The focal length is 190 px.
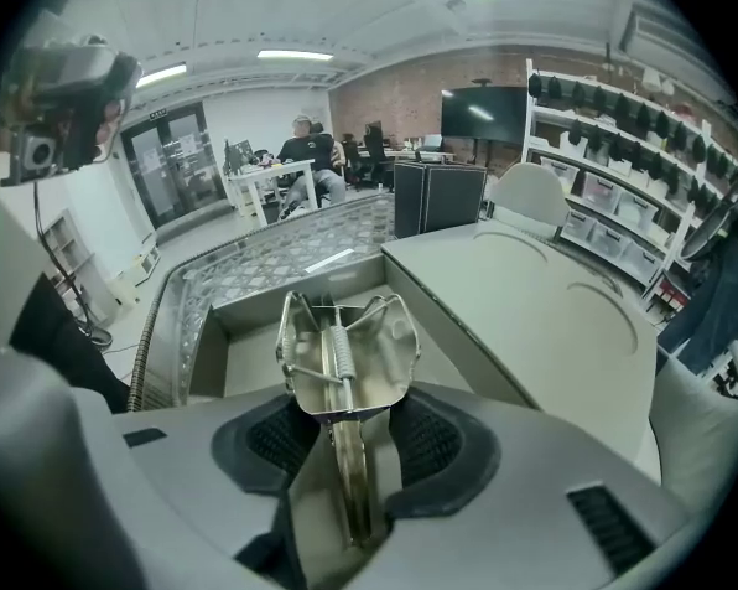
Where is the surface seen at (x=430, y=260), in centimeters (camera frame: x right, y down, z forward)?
(5.3, -2.9, 15.7)

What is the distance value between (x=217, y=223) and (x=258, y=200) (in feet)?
8.331

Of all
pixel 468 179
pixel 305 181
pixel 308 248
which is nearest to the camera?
pixel 468 179

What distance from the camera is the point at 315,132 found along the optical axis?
172.1cm

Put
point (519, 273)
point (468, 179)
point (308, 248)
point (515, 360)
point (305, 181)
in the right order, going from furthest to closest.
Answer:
point (305, 181)
point (308, 248)
point (468, 179)
point (519, 273)
point (515, 360)

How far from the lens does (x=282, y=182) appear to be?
101.72 inches

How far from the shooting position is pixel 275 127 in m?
3.189

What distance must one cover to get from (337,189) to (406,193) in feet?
5.457

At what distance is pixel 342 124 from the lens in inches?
146.15

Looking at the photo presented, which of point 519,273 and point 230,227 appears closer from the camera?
point 519,273

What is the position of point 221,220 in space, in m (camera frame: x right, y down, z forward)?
(-2.911, -1.471, 2.916)

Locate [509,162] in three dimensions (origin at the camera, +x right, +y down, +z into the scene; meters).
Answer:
(1.940, -1.751, 1.897)

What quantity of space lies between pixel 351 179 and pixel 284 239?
159.15 inches

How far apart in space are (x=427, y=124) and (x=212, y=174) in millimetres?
4677

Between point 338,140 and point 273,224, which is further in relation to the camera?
point 338,140

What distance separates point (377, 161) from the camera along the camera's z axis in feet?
7.887

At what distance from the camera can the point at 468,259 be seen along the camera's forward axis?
15.7cm

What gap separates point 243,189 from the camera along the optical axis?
259.4 cm

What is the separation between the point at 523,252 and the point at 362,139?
16.313ft

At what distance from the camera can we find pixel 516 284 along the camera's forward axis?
0.131 m

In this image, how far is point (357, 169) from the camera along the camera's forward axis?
11.204 feet

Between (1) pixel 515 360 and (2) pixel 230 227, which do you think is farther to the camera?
(2) pixel 230 227

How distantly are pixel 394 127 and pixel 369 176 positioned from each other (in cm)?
114.7
